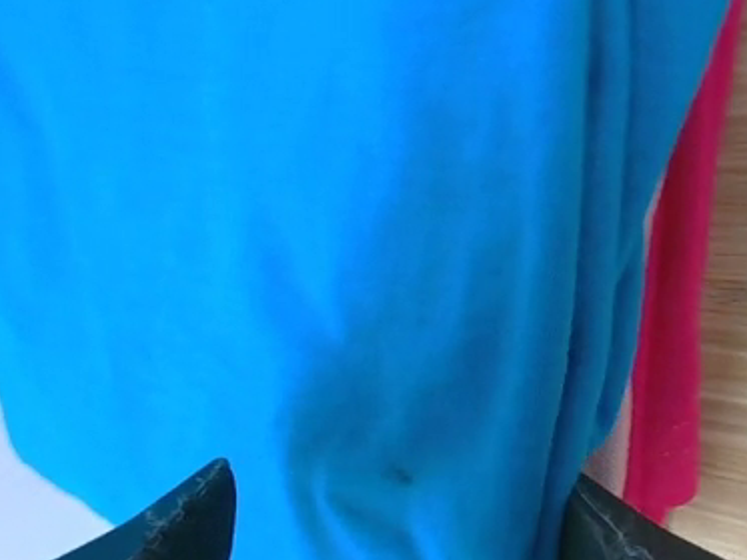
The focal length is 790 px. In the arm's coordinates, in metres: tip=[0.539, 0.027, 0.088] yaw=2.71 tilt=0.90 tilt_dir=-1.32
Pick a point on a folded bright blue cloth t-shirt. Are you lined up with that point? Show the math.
Folded bright blue cloth t-shirt: pixel (293, 205)
Where the gripper would land if lowered vertically: (396, 484)
Offset right in the image ≈ -0.022 m
Offset up in the image ≈ 0.053 m
Image right, in the arm's axes = (cos(yaw), sin(yaw)) = (cos(2.71), sin(2.71)) = (-0.908, 0.418)
Image up, in the arm's axes = (-sin(yaw), cos(yaw)) = (-0.418, -0.908)
Move = offset right × image right + offset up × image up = -0.022 × (-0.908, 0.418) + 0.053 × (-0.418, -0.908) = (-0.002, -0.057) m
Target = tip + move = (0.539, 0.027) + (-0.002, -0.057) = (0.537, -0.030) m
Distance to move = √((-0.002)² + (-0.057)²) = 0.057 m
Lined up (within 0.02 m)? 0.057 ≥ 0.02, so no
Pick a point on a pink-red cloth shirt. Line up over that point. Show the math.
Pink-red cloth shirt: pixel (683, 307)
Where the gripper would land if lowered vertically: (396, 484)
Offset right in the image ≈ 0.034 m
Offset up in the image ≈ 0.032 m
Image right, in the arm's axes = (cos(yaw), sin(yaw)) = (cos(2.71), sin(2.71)) = (-0.908, 0.418)
Image up, in the arm's axes = (-sin(yaw), cos(yaw)) = (-0.418, -0.908)
Move = offset right × image right + offset up × image up = 0.034 × (-0.908, 0.418) + 0.032 × (-0.418, -0.908) = (-0.044, -0.015) m
Target = tip + move = (0.539, 0.027) + (-0.044, -0.015) = (0.495, 0.012) m
Distance to move = √((-0.044)² + (-0.015)²) = 0.046 m
Lined up already (within 0.02 m)? 0.046 ≥ 0.02, so no
